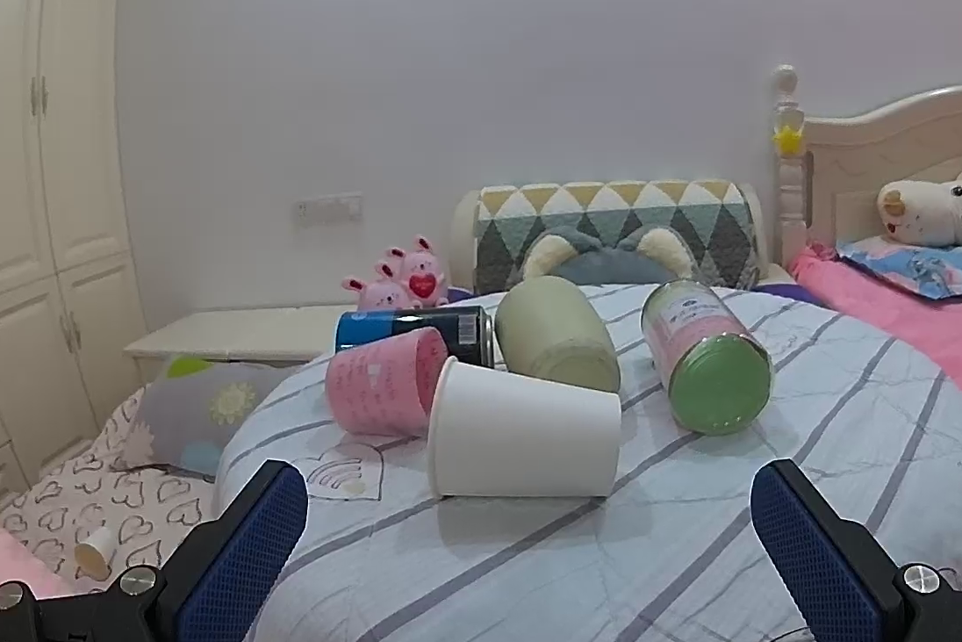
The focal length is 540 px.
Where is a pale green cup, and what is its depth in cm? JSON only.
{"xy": [560, 342], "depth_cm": 33.2}
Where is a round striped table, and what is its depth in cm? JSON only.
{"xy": [626, 609], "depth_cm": 18.7}
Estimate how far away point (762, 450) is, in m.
0.287
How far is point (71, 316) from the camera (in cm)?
139.1
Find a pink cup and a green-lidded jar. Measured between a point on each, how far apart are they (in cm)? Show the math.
Pink cup: at (384, 385), depth ~ 31.2 cm
Green-lidded jar: at (705, 359), depth ~ 30.1 cm
Gap in the image plane ~ 18.8 cm
Depth gap = 31.2 - 30.1 = 1.1 cm
Distance = sqrt(gap in the image plane**2 + depth gap**2) = sqrt(18.8**2 + 1.1**2) = 18.8 cm
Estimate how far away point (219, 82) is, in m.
1.459
